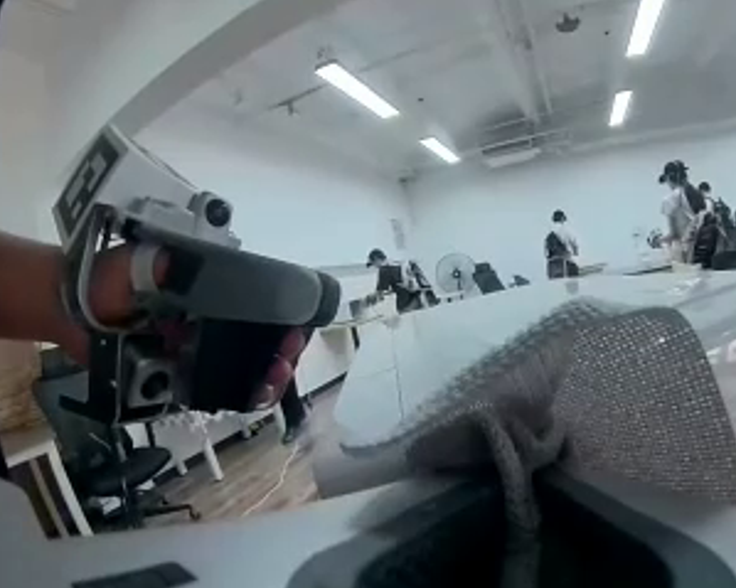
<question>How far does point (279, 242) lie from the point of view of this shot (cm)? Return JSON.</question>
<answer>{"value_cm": 435.1}</answer>
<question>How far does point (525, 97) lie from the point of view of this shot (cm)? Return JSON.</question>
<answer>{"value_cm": 442.6}</answer>
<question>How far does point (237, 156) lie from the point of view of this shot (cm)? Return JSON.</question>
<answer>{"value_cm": 394.9}</answer>
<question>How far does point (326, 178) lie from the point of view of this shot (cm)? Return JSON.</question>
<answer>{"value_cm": 508.1}</answer>
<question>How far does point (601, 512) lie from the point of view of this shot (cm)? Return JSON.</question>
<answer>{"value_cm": 6.5}</answer>
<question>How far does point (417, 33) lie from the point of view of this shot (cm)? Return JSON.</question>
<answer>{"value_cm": 321.6}</answer>
